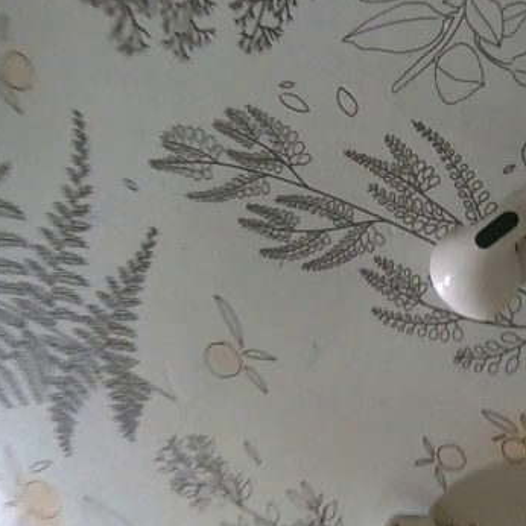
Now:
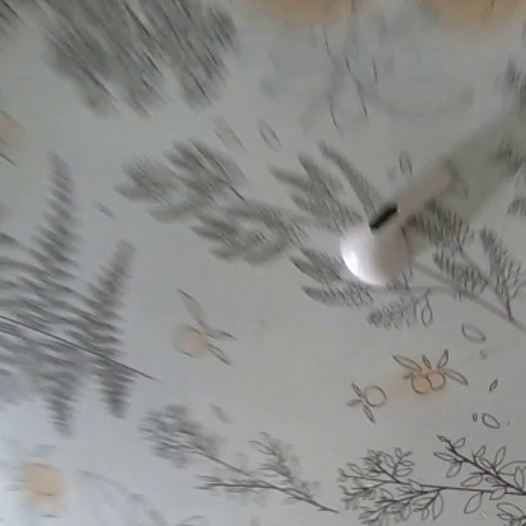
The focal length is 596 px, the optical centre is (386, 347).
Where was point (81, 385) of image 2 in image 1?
[88, 395]
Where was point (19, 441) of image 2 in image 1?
[14, 452]
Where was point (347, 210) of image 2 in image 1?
[442, 212]
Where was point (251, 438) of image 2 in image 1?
[288, 487]
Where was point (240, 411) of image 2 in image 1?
[278, 453]
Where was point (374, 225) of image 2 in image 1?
[484, 238]
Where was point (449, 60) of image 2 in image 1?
out of view
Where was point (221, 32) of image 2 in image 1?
out of view
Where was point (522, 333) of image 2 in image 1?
out of view
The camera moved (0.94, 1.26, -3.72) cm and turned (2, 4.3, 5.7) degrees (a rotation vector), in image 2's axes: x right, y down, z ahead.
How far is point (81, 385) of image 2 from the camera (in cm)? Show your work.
In image 1: (88, 395)
Lens distortion: small
Corrected for the turn = (88, 395) rotated by (-2, -4.3, -5.7) degrees = (36, 451)
Disparity in y = 451 − 385 = 66 px
Pixels from centre = 451 − 347 = 104 px
Depth = (focal length × move down − pixels from centre × move ahead) ÷ disparity = (596 × 1.26 − 104 × (-3.72)) ÷ 66 = (750.96 − (-386.88)) ÷ 66 = 1137.84 ÷ 66 = 17.2 cm
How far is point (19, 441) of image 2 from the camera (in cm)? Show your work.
In image 1: (14, 452)
Lens distortion: small
Corrected for the turn = (14, 452) rotated by (-2, -4.3, -5.7) degrees = (-40, 521)
Disparity in y = 521 − 441 = 80 px
Pixels from centre = 521 − 347 = 174 px
Depth = (focal length × move down − pixels from centre × move ahead) ÷ disparity = (596 × 1.26 − 174 × (-3.72)) ÷ 80 = (750.96 − (-647.28)) ÷ 80 = 1398.24 ÷ 80 = 17.5 cm
